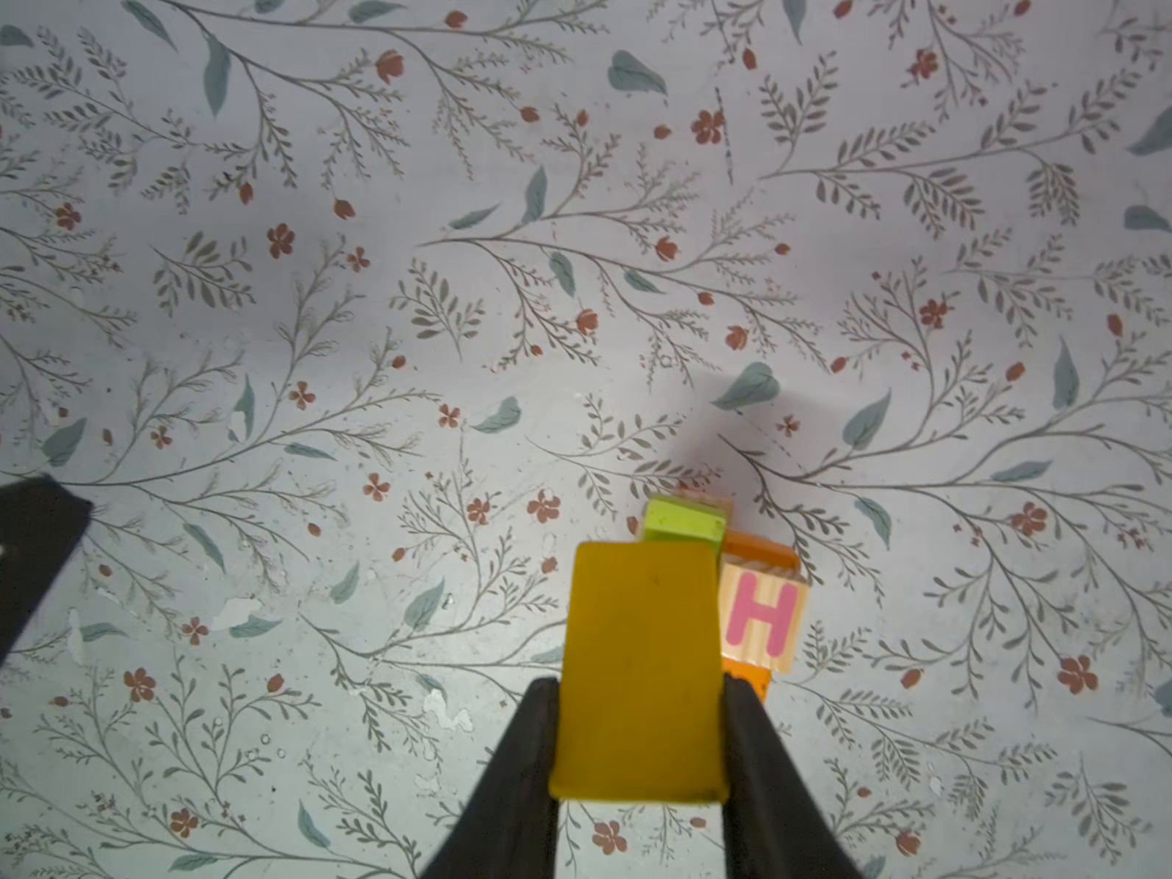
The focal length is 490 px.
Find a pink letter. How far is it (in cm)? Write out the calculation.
Position in the image: (746, 612)
Opposite edges: (733, 607), (790, 621)
Span in pixels = √((790 − 733)² + (621 − 607)²) = 59 px
Actual span ≈ 2.0 cm
Distance = focal length × actual span ÷ span in pixels = 490 × 2.0 ÷ 59 = 16.6 cm
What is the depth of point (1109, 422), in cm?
24.0
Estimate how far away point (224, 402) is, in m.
0.272
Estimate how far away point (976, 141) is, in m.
0.241
